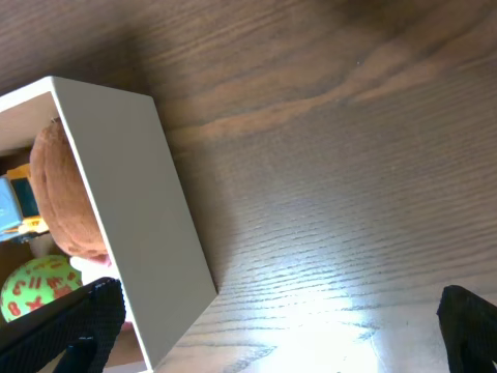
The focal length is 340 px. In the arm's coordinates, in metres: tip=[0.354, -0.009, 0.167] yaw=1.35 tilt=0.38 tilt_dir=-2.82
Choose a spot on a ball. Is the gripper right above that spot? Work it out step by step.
Ball: at (46, 279)
Where the gripper would land: (325, 206)
Gap right in the picture ≈ -0.226 m
Gap up in the picture ≈ -0.062 m
Picture right, in the arm's axes = (cos(yaw), sin(yaw)) = (cos(1.35), sin(1.35)) = (0.219, 0.976)
Picture up, in the arm's axes = (-sin(yaw), cos(yaw)) = (-0.976, 0.219)
Move = gap right × picture right + gap up × picture up = -0.226 × (0.219, 0.976) + (-0.062) × (-0.976, 0.219) = (0.011, -0.234) m
New position = tip + move = (0.354, -0.009) + (0.011, -0.234) = (0.365, -0.243) m
Distance to move = √(0.011² + (-0.234)²) = 0.234 m
Lined up (within 0.02 m)? 0.234 ≥ 0.02, so no
